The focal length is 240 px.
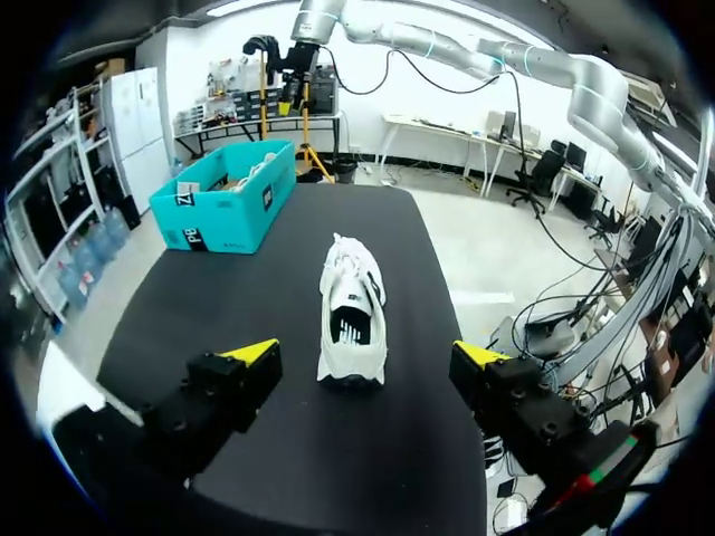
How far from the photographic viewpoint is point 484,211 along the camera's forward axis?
2412 mm

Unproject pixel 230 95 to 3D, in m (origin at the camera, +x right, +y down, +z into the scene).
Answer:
(-1.717, -2.172, 2.109)

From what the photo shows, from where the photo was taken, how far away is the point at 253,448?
0.209 metres

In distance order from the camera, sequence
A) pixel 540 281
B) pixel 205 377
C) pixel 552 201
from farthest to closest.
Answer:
pixel 552 201 → pixel 540 281 → pixel 205 377

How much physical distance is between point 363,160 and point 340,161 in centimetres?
86.4

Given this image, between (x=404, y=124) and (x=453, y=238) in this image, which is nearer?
(x=453, y=238)

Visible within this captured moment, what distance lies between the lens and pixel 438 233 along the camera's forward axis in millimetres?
1950

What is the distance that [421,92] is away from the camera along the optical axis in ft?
7.889

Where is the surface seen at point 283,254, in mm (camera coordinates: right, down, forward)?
(-174, -19, 493)

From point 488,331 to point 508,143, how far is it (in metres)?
2.693

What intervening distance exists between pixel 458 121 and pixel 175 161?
12.795ft

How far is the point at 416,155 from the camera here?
311.3 cm

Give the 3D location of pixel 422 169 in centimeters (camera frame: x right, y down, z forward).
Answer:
(88.4, -138.4, 321.3)

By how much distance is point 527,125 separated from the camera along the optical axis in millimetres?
2445

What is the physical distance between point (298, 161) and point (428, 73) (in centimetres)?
217.4

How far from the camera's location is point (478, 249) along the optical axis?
1850mm

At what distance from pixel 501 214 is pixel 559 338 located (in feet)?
6.512

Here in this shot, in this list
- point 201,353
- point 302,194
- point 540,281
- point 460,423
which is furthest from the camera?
point 540,281

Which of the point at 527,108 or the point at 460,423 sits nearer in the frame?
the point at 460,423

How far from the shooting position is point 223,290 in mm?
399

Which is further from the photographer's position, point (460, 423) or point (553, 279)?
point (553, 279)

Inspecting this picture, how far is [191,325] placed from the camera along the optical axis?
331 mm

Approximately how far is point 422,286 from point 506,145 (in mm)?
3049
